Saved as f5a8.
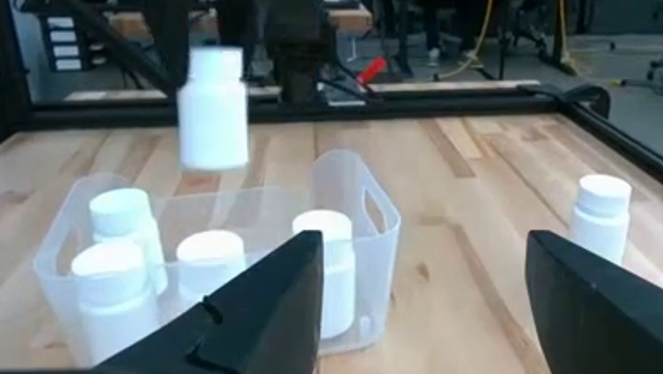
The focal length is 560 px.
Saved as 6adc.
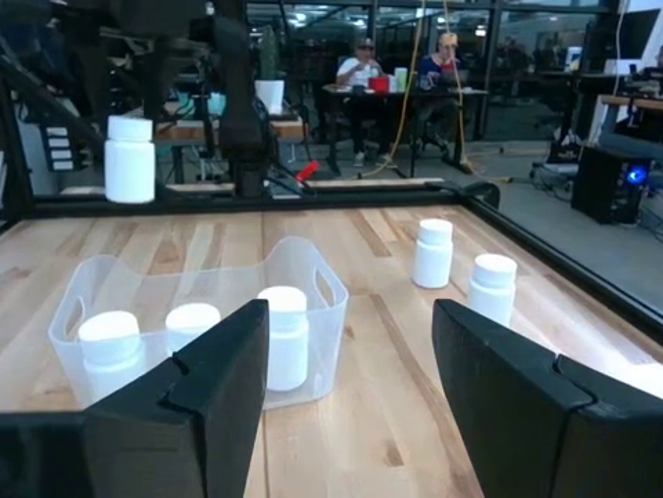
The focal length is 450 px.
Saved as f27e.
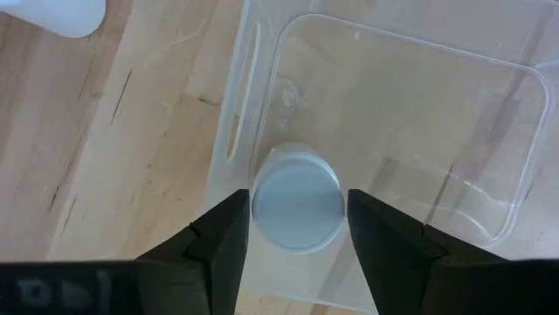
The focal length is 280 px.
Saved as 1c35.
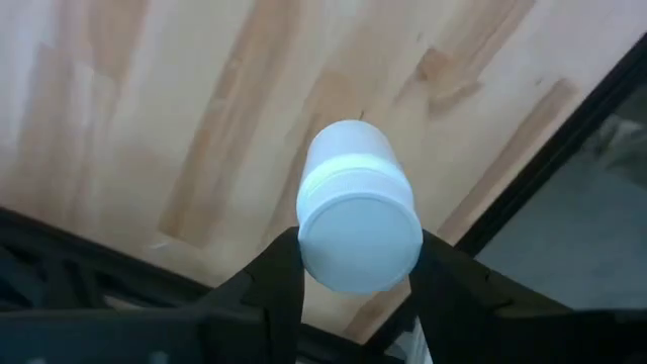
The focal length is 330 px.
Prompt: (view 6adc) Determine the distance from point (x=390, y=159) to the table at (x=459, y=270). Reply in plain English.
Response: About 421.4 cm.

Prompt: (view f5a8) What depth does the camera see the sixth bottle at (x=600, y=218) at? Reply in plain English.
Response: 38.0 cm or so.

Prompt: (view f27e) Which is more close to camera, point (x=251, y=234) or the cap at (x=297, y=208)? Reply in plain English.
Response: Pretty sure it's the cap at (x=297, y=208).

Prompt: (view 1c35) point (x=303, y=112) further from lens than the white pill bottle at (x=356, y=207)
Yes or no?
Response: yes

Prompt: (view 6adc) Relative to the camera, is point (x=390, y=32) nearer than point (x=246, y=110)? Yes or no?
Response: no

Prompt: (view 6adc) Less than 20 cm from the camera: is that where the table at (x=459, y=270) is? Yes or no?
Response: no

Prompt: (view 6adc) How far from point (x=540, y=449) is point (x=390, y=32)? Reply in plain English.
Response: I'd say 448.5 cm.

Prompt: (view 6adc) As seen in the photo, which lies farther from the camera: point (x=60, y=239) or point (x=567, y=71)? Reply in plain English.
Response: Point (x=567, y=71) is the farther one.

